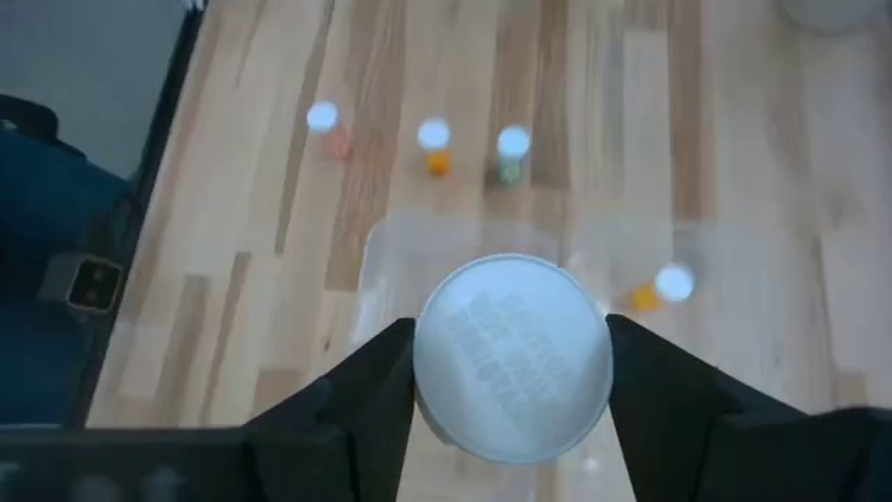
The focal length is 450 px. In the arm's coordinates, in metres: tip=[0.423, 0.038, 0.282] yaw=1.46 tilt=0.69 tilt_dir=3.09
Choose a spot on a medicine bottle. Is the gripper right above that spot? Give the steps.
Medicine bottle: pixel (514, 354)
Spot straight below the gripper: (491, 330)
Offset right in the image: about 0.004 m
Offset up in the image: about -0.008 m
Image right, in the arm's axes = (cos(yaw), sin(yaw)) = (cos(1.46), sin(1.46)) = (0.111, 0.994)
Image up, in the arm's axes = (-sin(yaw), cos(yaw)) = (-0.994, 0.111)
Move = offset right * image right + offset up * image up = 0.004 * (0.111, 0.994) + (-0.008) * (-0.994, 0.111) = (0.008, 0.003) m
Goal = tip + move = (0.423, 0.038) + (0.008, 0.003) = (0.431, 0.041) m
Length of the move = sqrt(0.008^2 + 0.003^2) = 0.009 m
Lined up (within 0.02 m)? 0.009 < 0.02, so yes
